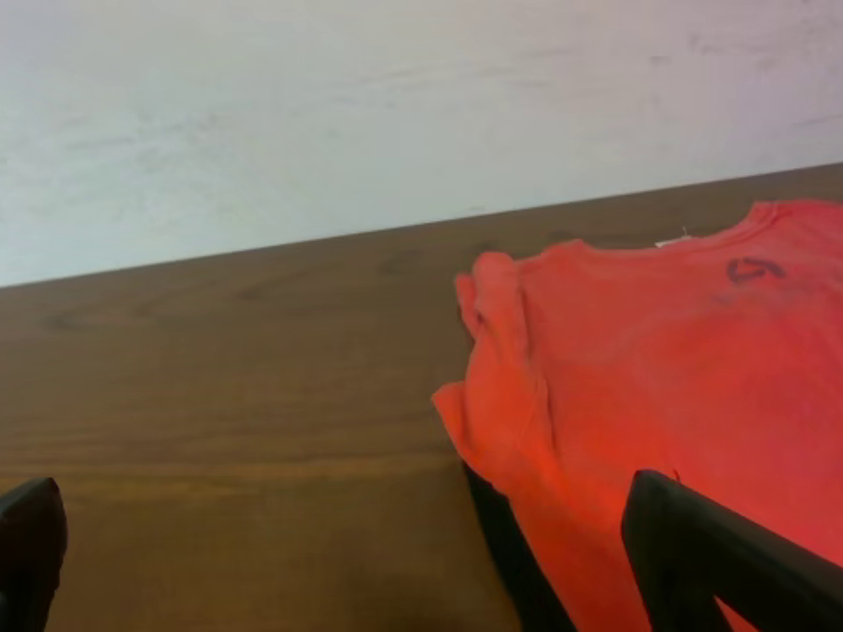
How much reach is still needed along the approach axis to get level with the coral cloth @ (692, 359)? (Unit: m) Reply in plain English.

For the fingertips to be even with the coral cloth @ (692, 359), the arm must advance 0.223 metres.

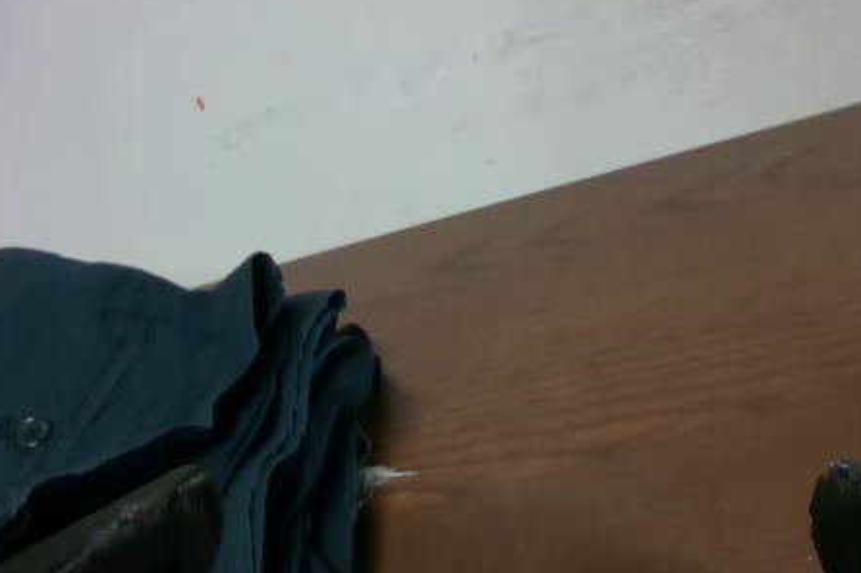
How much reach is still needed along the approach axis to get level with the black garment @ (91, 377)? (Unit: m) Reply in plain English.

For the fingertips to be even with the black garment @ (91, 377), the arm must advance 0.187 metres.

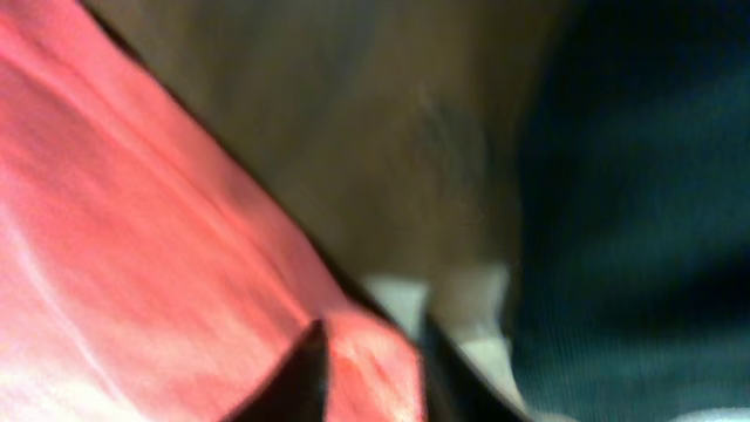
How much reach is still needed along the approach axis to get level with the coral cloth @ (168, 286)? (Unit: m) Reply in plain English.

For the fingertips to be even with the coral cloth @ (168, 286), the arm must advance 0.015 metres.

